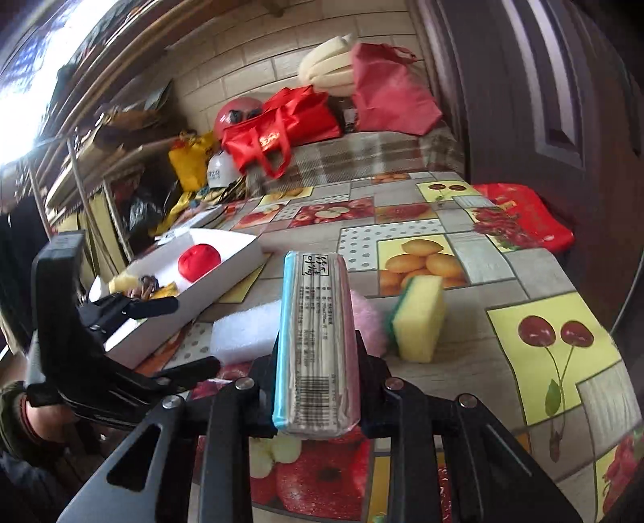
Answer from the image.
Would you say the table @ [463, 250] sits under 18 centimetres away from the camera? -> no
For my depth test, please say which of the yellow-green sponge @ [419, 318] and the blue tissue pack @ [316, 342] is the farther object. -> the yellow-green sponge
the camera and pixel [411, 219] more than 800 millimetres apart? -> no
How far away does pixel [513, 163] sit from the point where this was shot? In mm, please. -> 546 millimetres
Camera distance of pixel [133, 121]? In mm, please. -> 719 millimetres
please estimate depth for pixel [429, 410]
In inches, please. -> 2.5 inches
